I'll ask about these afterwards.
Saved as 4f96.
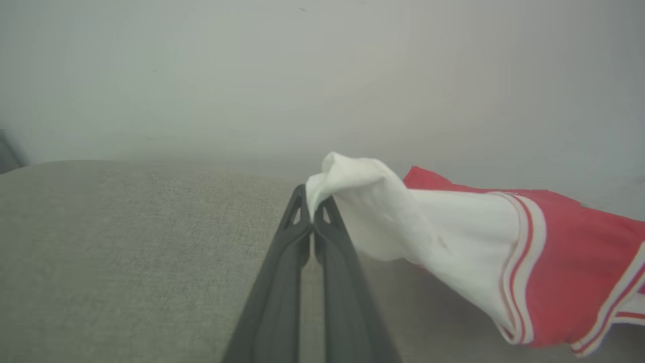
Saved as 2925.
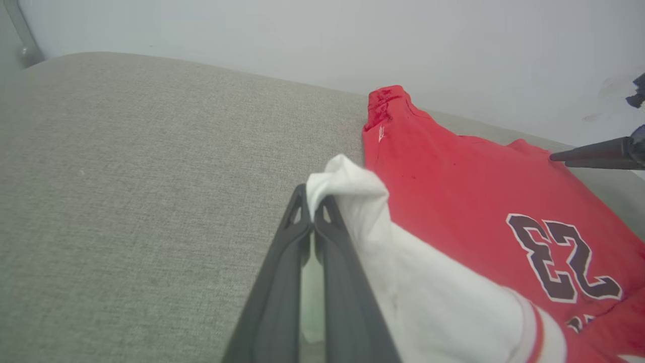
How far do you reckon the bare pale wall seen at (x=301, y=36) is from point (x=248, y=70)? 14.3cm.
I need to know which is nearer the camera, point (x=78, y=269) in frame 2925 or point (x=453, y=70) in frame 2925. Point (x=78, y=269) in frame 2925.
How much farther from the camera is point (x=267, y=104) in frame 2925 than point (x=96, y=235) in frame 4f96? 9.9cm.
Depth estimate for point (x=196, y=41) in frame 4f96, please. 36.6cm.
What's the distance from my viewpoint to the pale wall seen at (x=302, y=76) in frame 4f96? 38.7cm.
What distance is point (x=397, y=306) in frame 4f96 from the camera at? 19.9cm.
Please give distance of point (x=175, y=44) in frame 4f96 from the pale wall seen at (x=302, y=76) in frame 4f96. 20.0cm.
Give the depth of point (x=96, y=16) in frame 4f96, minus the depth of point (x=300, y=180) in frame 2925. 13.4cm.
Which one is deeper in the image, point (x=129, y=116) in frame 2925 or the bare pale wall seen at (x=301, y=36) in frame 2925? The bare pale wall seen at (x=301, y=36) in frame 2925.
